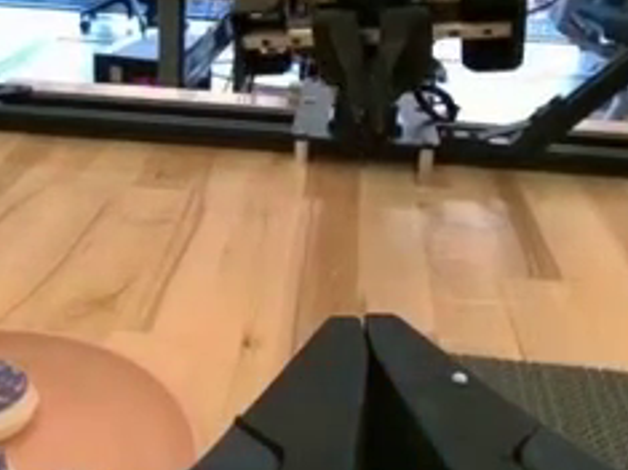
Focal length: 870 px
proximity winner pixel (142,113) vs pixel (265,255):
pixel (265,255)
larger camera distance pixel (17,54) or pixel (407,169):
pixel (17,54)
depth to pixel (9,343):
40.1 cm
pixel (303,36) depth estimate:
56.4 cm
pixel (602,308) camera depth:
52.3 cm
